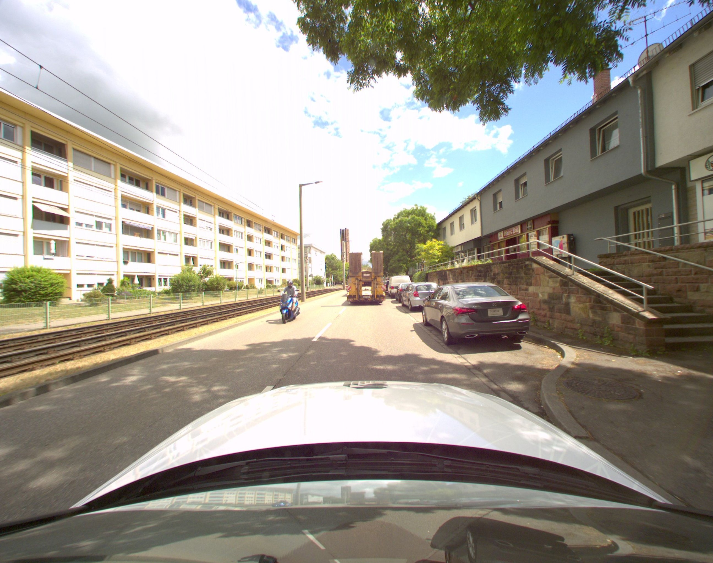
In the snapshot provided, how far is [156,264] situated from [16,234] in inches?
428

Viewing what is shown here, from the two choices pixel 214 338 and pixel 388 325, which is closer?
pixel 214 338

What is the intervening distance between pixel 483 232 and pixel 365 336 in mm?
15698

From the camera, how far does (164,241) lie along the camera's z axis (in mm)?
31208

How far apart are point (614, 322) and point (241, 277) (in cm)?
4805

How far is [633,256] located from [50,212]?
1324 inches

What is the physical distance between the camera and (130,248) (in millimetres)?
26940

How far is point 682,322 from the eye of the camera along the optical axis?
16.9ft

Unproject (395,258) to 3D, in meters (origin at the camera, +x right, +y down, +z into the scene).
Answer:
(3.55, -2.21, 27.88)

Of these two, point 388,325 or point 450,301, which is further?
point 388,325

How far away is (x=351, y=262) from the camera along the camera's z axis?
17106 millimetres

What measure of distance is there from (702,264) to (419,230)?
75.4 feet

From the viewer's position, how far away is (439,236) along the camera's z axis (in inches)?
1147

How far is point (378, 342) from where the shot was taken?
6.77 m

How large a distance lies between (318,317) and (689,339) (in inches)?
409

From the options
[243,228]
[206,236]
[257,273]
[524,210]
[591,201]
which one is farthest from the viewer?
[257,273]

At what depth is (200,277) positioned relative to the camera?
3068cm

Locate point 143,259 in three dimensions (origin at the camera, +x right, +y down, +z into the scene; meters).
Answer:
(-24.01, -2.19, 29.35)

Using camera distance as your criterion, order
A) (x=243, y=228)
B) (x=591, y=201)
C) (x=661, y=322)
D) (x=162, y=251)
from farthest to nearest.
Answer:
(x=243, y=228)
(x=162, y=251)
(x=591, y=201)
(x=661, y=322)

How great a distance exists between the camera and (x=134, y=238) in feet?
89.5

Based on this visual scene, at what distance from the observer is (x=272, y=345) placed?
6637 mm

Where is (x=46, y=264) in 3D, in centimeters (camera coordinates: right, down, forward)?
(-2411, -120, 2042)

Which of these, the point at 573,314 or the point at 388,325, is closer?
the point at 573,314
